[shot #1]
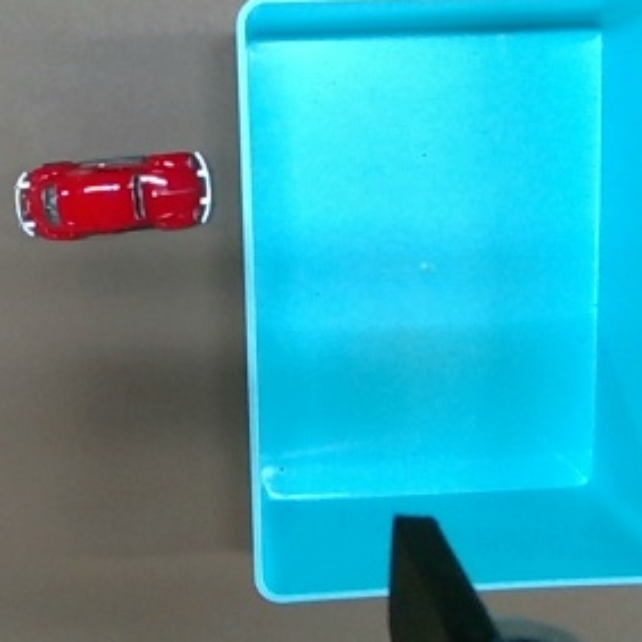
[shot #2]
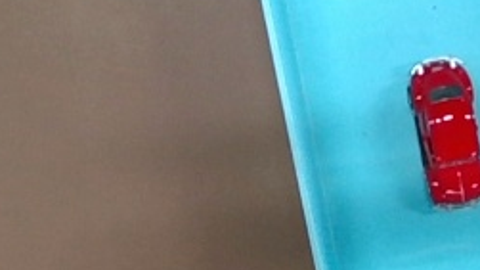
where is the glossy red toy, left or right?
right

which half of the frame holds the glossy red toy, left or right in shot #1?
left

